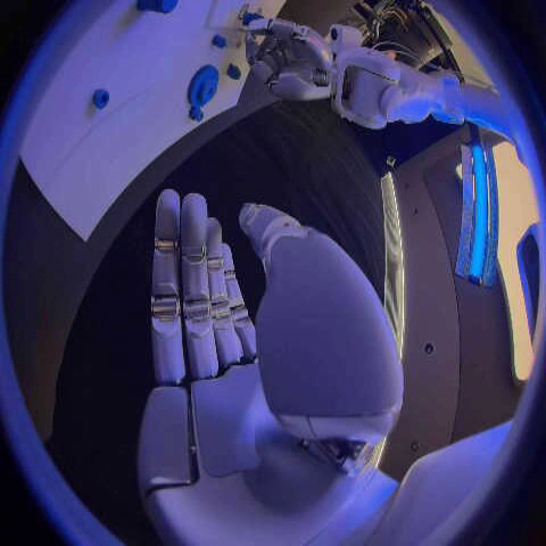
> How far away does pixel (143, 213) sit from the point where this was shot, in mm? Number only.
235
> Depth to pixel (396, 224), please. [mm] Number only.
1592
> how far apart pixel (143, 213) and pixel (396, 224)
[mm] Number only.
2410
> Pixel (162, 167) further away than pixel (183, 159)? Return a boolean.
False
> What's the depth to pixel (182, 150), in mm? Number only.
265
